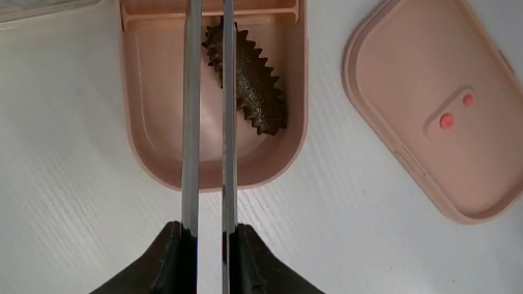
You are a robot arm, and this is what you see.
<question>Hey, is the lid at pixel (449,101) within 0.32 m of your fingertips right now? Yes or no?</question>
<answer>Yes</answer>
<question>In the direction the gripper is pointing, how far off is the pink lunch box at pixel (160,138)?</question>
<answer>0.104 m</answer>
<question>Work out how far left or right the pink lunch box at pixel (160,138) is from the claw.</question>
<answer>0.035 m left</answer>
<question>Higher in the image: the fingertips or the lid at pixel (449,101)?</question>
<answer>The lid at pixel (449,101)</answer>
